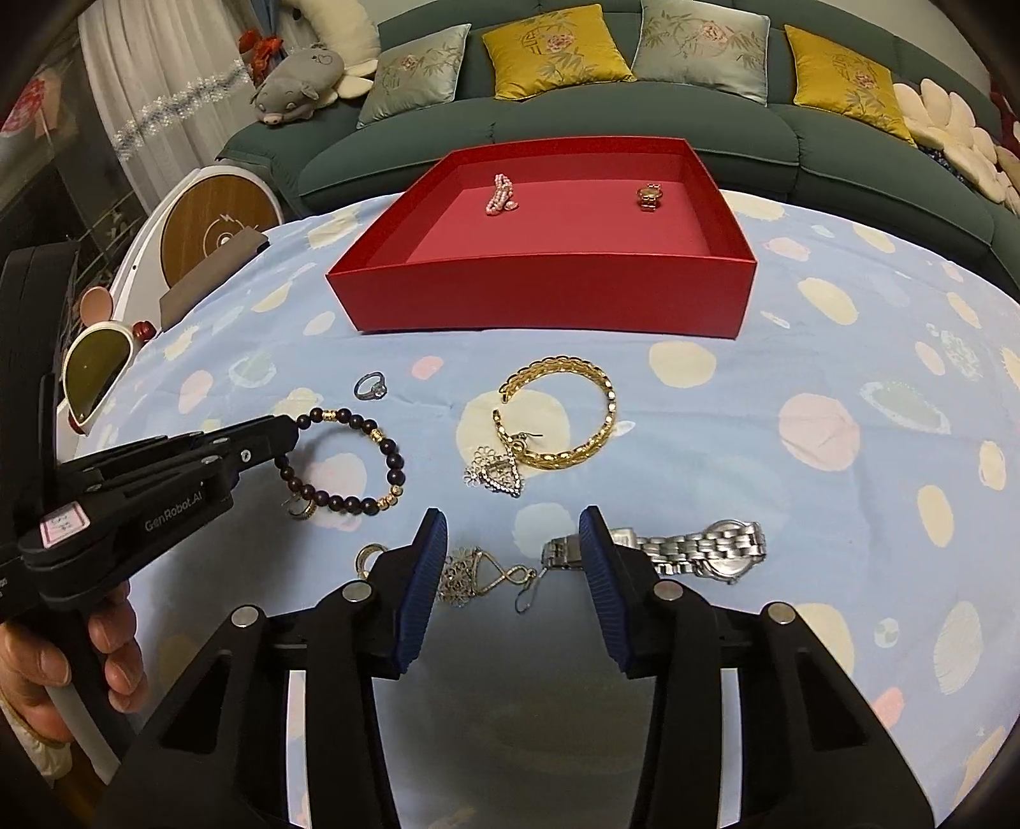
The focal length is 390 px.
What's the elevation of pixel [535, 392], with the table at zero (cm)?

It's 0.0 cm up.

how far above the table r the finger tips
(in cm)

The tips are 2.2 cm up.

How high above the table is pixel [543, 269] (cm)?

Its height is 4.1 cm.

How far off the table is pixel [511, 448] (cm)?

Its height is 0.0 cm.

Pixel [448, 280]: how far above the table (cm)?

It's 3.7 cm up.

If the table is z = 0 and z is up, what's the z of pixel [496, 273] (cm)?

It's 4.0 cm up.

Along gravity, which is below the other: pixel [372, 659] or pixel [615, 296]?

It's pixel [615, 296].

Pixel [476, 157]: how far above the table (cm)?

Its height is 3.8 cm.

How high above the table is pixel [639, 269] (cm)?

Its height is 4.2 cm.

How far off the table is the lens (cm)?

The camera is at 14.5 cm.

